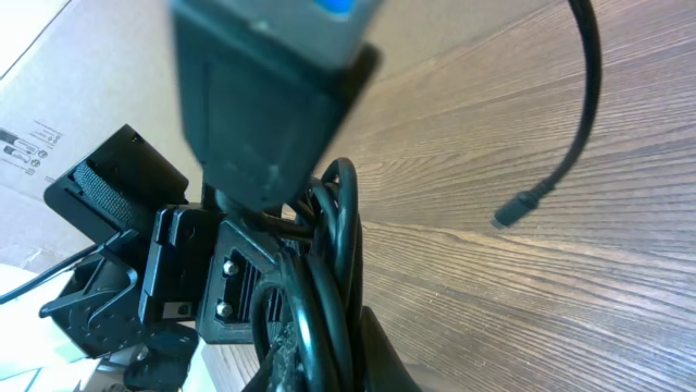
* **lens-to-point (74,81) distance (centimeters):** 82
* **point (598,255) z distance from camera (centimeters):** 31
* **depth to point (542,93) (centimeters):** 45
* **3D dist point (400,310) to point (110,130) (centimeters):** 82
* **point (605,210) z distance from camera (centimeters):** 32
* **point (613,261) observed depth (centimeters):** 29
* **point (110,130) distance from viewpoint (centimeters):** 86
